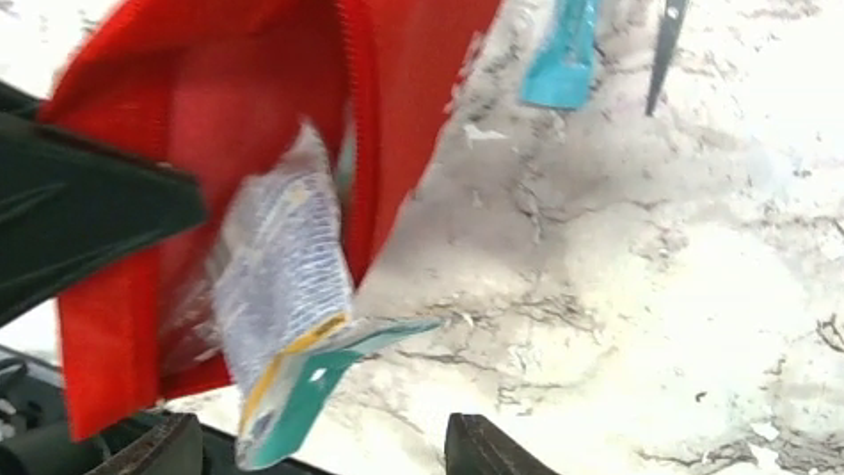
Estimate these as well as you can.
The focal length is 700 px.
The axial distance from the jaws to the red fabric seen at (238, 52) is 8 centimetres.
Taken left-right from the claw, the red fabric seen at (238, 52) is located 2 centimetres left.
